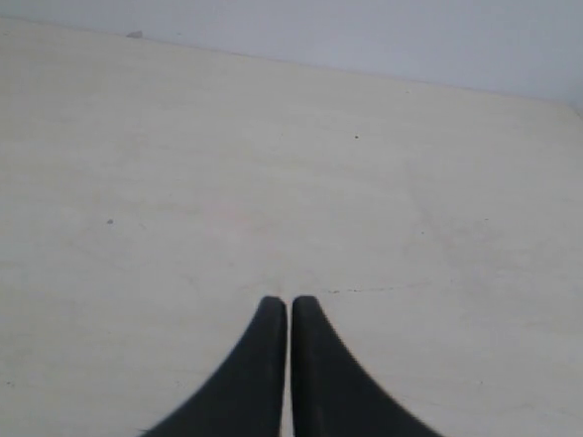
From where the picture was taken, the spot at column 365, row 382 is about 0.080 metres away.
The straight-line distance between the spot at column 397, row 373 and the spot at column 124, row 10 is 0.542 metres.
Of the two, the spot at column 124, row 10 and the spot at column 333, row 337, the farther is the spot at column 124, row 10.
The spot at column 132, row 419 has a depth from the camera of 0.253 metres.
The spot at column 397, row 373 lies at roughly 0.294 metres from the camera.
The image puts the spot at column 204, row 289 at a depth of 0.323 metres.
